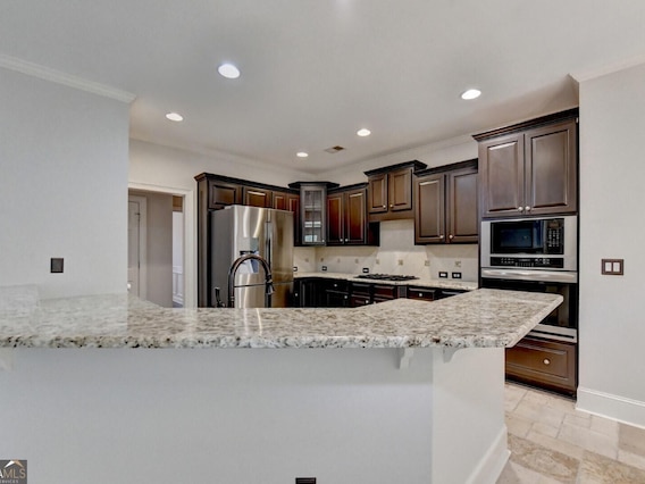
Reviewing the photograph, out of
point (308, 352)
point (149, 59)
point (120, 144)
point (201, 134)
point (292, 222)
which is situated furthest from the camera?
point (292, 222)

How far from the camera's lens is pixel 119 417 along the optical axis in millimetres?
1047

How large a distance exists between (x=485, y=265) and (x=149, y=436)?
113 inches

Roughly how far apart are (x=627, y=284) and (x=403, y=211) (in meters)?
2.13

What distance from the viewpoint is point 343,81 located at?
7.86 feet

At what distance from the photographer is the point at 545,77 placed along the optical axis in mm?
2363

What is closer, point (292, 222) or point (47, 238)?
point (47, 238)

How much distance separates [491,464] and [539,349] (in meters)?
1.42

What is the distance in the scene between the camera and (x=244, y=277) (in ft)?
11.9

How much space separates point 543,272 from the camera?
255 centimetres

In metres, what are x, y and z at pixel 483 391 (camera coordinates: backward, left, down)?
(-1.55, -0.80, 0.75)

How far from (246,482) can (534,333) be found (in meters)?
2.60

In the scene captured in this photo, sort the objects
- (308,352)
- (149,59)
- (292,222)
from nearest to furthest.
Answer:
(308,352), (149,59), (292,222)

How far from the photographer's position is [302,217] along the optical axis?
4.78m

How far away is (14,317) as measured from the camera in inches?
39.6

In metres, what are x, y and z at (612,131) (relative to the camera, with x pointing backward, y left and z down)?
(-2.24, -2.09, -0.80)

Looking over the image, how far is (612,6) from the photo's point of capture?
65.8 inches

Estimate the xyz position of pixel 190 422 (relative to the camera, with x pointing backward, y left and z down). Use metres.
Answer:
(-1.06, 0.46, 0.63)

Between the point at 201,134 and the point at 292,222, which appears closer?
the point at 201,134

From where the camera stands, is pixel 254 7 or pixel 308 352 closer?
pixel 308 352

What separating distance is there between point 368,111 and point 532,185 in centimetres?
158

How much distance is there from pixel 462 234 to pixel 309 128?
79.9 inches

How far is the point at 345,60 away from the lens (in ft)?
7.01
